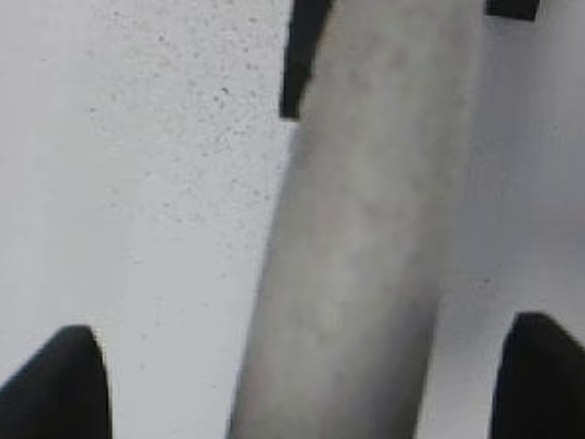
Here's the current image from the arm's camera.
- I want to know how far the spot at pixel x=103, y=24 is from the camera. Answer in a sentence.
- It's 22.2 cm away.
- Guess how far the spot at pixel x=16, y=390 is from the lens. Answer in a sentence.
- I'd estimate 10.0 cm.
- What's nearer the camera in this picture, the spot at pixel x=38, y=365 or the spot at pixel x=428, y=6? Tell me briefly.
- the spot at pixel x=428, y=6
